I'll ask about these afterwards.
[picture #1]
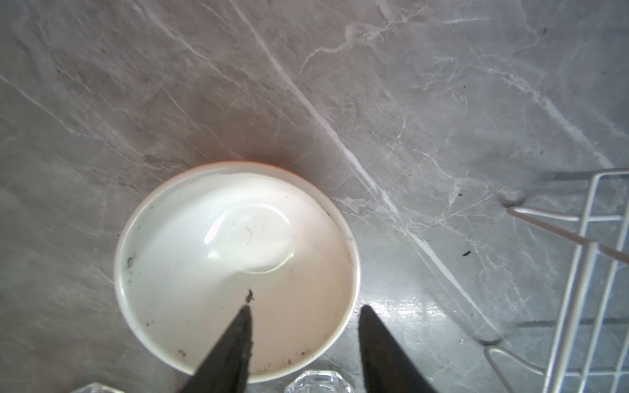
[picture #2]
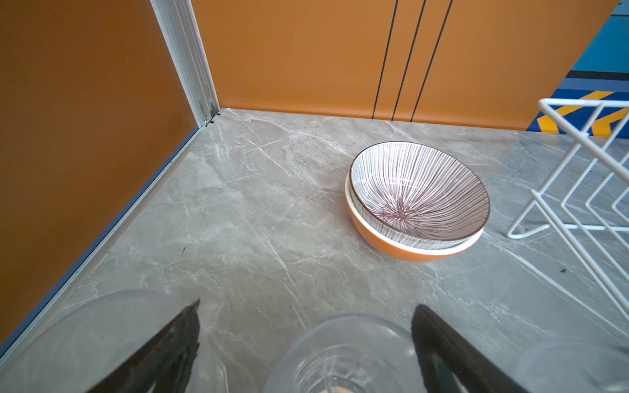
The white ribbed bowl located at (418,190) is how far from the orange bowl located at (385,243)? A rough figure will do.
Roughly 4 inches.

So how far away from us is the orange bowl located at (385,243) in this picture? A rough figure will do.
Approximately 7 inches.

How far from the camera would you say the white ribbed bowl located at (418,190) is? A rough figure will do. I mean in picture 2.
The camera is 9 inches from the white ribbed bowl located at (418,190).

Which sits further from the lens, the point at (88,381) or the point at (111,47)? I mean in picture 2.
The point at (111,47), I'd say.

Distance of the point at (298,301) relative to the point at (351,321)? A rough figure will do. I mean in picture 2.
Around 2 inches, point to point.

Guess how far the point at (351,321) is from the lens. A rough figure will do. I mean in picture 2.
Somewhere near 7 inches.

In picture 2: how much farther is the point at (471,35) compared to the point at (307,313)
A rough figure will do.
It's 6 inches farther away.

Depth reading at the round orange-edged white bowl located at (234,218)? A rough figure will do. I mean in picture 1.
Roughly 6 inches.

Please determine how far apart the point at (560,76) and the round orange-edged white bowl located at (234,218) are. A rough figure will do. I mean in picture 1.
Approximately 9 inches.

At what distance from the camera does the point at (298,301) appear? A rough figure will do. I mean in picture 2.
Its depth is about 8 inches.

